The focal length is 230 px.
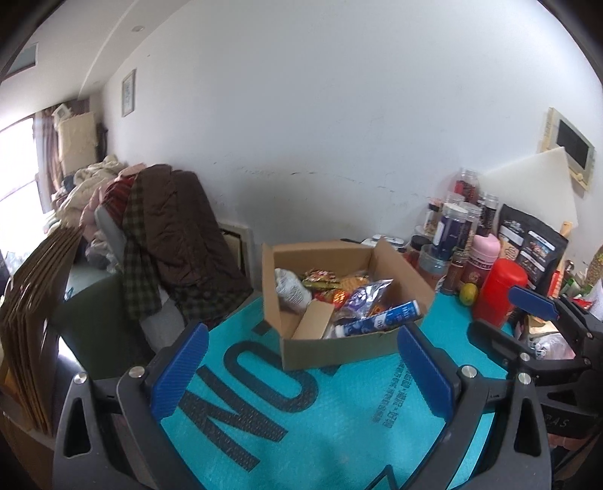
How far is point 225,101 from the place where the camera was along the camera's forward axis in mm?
778

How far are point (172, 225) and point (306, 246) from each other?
511 mm

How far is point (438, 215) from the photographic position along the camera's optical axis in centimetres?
54.5

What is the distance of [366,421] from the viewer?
0.259 m

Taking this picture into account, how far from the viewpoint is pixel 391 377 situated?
324mm

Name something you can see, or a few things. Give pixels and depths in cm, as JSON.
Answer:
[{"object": "white bag", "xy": [291, 288], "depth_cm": 41.3}, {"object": "brown coat", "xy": [176, 233], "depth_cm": 74.0}, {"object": "red canister", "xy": [498, 293], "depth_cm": 35.3}, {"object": "open cardboard box", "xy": [331, 350], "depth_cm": 31.6}, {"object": "teal mat", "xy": [320, 422], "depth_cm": 26.2}]

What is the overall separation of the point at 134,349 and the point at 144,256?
0.514m

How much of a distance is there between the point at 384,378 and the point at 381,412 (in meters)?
0.065

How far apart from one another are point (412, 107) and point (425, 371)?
2.191 ft

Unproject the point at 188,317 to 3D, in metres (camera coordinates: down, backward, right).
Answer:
(0.227, -0.742, -0.405)

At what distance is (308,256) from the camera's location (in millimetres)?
507

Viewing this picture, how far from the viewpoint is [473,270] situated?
464mm

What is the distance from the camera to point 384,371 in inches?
13.24

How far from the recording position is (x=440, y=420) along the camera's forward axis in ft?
0.790

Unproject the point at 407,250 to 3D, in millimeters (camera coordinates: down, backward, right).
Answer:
(-13, -565, 283)

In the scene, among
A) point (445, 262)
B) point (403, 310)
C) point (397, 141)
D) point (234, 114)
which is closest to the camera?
point (403, 310)

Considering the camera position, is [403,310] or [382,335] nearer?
[382,335]

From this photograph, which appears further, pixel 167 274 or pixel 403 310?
pixel 167 274
